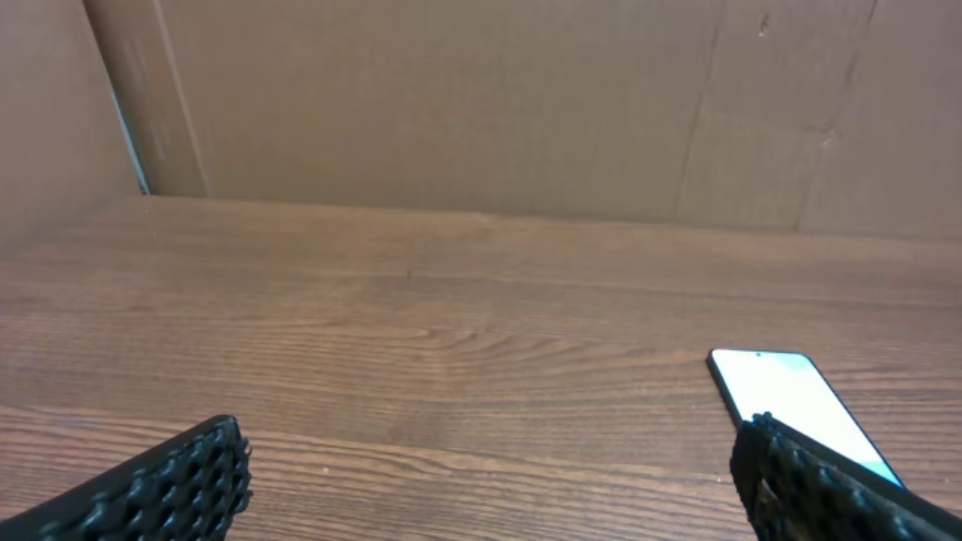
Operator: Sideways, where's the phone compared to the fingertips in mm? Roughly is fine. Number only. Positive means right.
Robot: +206
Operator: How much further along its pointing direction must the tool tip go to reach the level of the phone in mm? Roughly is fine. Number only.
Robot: 203
